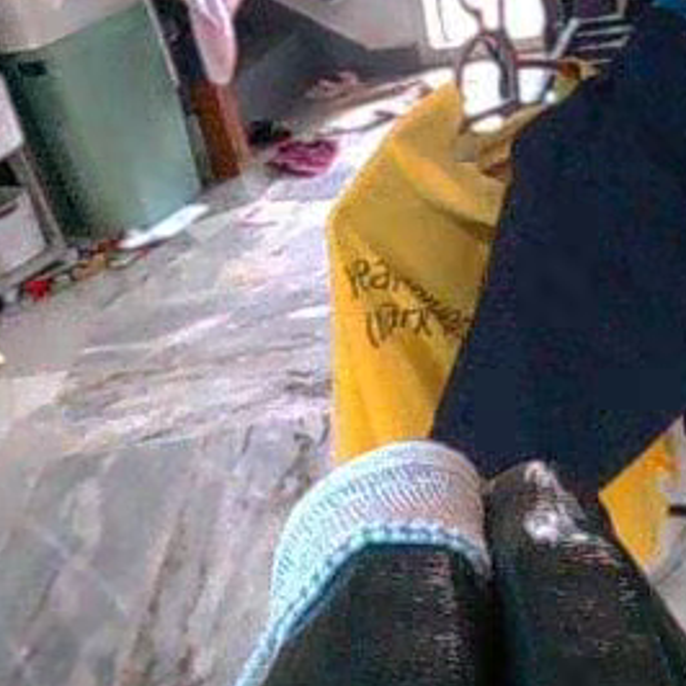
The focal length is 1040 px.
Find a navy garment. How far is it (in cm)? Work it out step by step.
Location: (651, 192)
Endpoints: (626, 465), (656, 12)
Apparent size = √((656 − 626)² + (465 − 12)²) = 454 px
Real size ≈ 32.2 cm
Distance = focal length × real size ÷ apparent size = 1040 × 32.2 ÷ 454 = 73.8 cm
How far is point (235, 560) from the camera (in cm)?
149.3
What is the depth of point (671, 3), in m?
0.692
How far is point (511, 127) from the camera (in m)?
0.749
